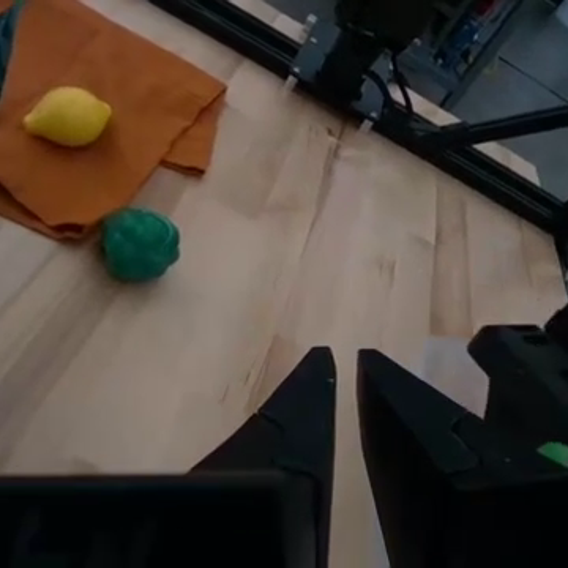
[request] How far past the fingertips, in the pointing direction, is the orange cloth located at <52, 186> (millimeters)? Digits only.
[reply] 268
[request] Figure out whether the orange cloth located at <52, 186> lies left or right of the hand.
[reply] left
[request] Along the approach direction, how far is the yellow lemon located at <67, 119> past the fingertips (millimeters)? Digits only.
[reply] 298
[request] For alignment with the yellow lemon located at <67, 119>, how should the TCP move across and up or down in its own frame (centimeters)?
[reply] left: 18.3 / up: 4.6
